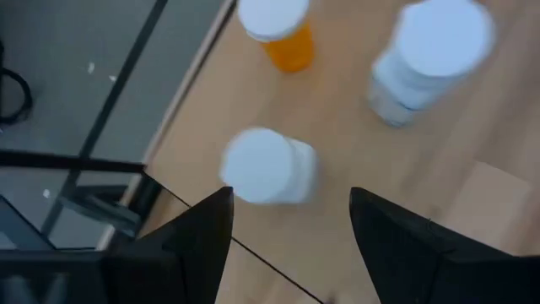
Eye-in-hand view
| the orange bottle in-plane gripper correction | left: 0 inches; up: 3 inches |
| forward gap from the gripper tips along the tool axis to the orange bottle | 4 inches |
